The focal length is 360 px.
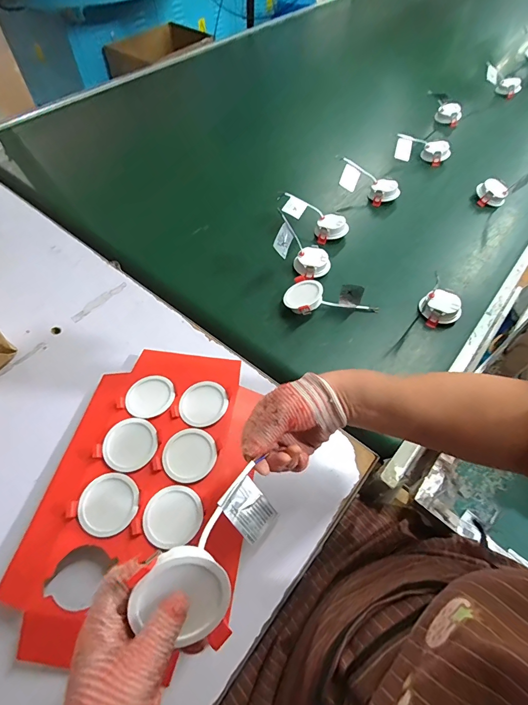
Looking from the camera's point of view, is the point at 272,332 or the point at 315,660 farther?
the point at 272,332

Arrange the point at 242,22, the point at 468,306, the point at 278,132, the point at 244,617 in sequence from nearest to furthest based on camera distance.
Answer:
1. the point at 244,617
2. the point at 468,306
3. the point at 278,132
4. the point at 242,22

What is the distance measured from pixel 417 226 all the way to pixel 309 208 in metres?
0.269

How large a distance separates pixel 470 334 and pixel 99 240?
0.761m

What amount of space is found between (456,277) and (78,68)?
2.487m

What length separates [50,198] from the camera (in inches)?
34.55

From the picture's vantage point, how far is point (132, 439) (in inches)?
19.55

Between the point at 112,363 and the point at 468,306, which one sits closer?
the point at 112,363

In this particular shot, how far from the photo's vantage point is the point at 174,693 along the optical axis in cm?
38.9

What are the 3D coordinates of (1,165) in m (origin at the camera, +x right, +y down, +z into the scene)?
(-0.679, -0.483, 0.940)

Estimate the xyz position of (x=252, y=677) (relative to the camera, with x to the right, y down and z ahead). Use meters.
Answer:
(-0.014, 0.387, 0.433)

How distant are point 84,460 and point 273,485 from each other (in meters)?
0.254

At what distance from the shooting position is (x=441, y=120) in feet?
3.704

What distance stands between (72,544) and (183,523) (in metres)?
0.130

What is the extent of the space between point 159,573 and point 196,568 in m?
0.026

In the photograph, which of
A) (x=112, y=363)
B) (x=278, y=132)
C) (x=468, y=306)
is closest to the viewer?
(x=112, y=363)

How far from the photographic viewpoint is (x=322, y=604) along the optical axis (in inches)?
17.77

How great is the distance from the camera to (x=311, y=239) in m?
0.796

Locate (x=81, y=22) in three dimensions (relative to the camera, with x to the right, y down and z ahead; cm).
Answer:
(-93.0, -168.3, 185.6)

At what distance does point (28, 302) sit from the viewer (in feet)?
2.171

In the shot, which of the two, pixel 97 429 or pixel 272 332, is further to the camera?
pixel 272 332

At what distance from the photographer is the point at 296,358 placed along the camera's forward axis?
0.620 metres

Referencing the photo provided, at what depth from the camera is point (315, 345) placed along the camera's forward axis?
0.627m
